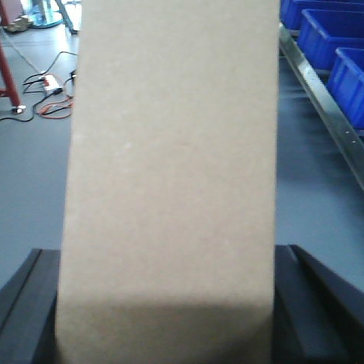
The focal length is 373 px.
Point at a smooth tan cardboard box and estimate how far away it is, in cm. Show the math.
Position in the image: (171, 168)
Edge pixels: (66, 179), (275, 184)
Size in pixels = √((275 - 66)² + (184 - 179)²) = 209 px
Actual size ≈ 4.4 cm
Depth = focal length · actual size / size in pixels = 373 · 4.4 / 209 = 7.9 cm
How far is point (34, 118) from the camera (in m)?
2.142
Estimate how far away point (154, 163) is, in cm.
8.0
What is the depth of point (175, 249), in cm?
7.7
